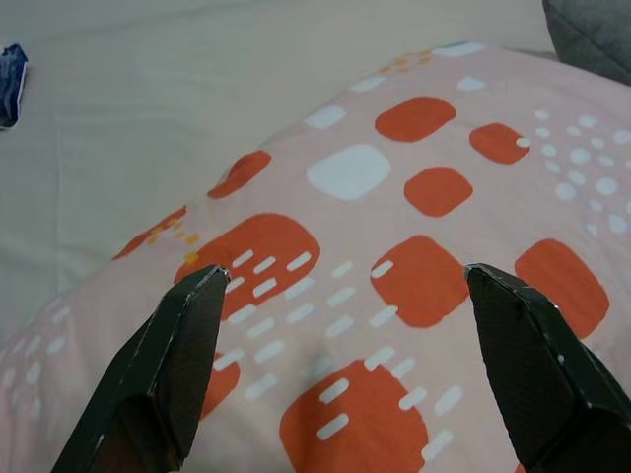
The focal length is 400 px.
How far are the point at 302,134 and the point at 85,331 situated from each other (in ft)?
0.707

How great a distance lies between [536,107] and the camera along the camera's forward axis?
34.3cm

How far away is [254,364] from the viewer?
0.225 m

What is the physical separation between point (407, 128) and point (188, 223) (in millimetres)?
186

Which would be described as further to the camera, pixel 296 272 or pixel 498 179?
pixel 498 179

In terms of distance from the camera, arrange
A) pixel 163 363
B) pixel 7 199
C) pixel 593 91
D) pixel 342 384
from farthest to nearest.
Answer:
pixel 7 199 > pixel 593 91 > pixel 342 384 > pixel 163 363

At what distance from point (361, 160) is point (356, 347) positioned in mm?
142

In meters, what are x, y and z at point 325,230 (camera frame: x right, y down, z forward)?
(0.005, -0.005, 0.269)

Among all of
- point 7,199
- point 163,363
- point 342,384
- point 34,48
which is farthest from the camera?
point 34,48

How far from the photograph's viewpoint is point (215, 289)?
102mm

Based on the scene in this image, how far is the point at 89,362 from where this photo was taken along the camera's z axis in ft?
0.803

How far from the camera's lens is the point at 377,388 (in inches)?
8.45

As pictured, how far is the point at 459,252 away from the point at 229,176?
0.194 metres

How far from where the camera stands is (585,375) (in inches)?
2.68

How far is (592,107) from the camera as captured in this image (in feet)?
1.138

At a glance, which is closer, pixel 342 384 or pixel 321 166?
pixel 342 384

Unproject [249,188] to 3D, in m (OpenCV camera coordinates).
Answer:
(-0.052, -0.037, 0.305)

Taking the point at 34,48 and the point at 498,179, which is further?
the point at 34,48

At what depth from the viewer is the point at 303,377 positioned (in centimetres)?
22.0

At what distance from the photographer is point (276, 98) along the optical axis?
0.620m

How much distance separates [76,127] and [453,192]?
0.578m

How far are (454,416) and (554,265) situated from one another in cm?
12.2

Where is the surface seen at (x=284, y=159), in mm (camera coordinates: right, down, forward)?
(-27, -62, 317)
